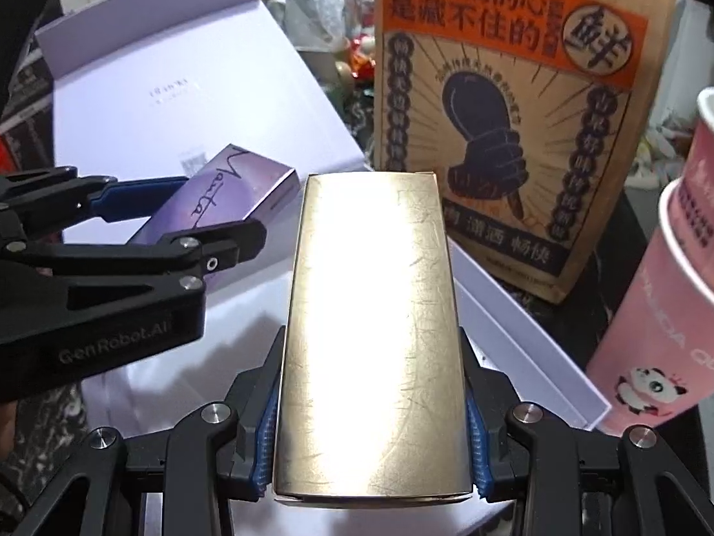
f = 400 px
The photo places the gold rectangular box located at <371, 427> at a depth of 7.9 centimeters.
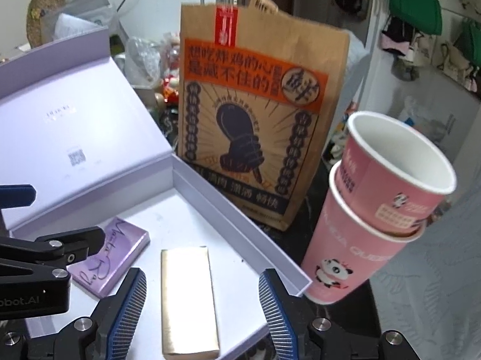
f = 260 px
The photo places the lilac gift box located at <71, 130> at a depth of 28.4 centimeters.
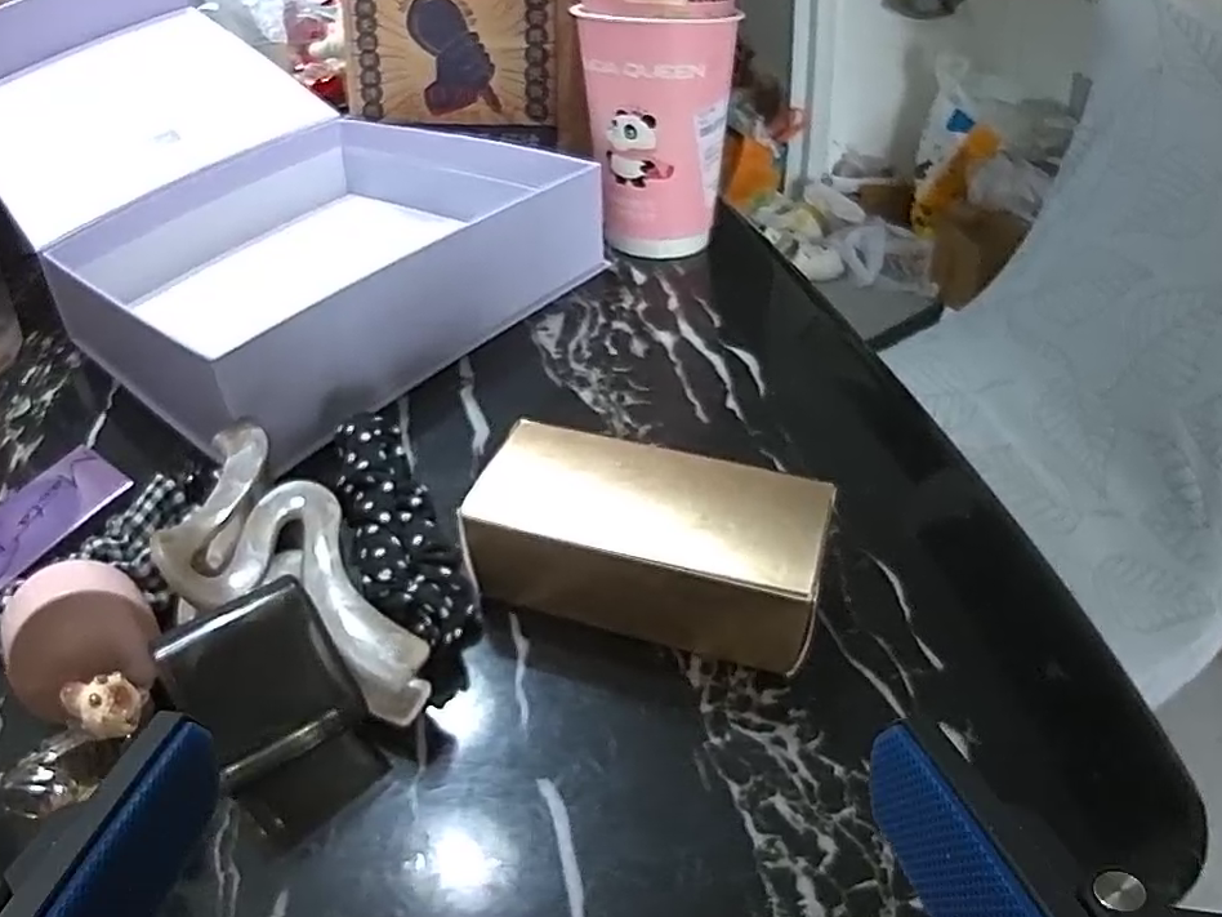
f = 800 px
The photo places the unpacked gold box located at <628, 538> at a depth of 20.7 centimeters.
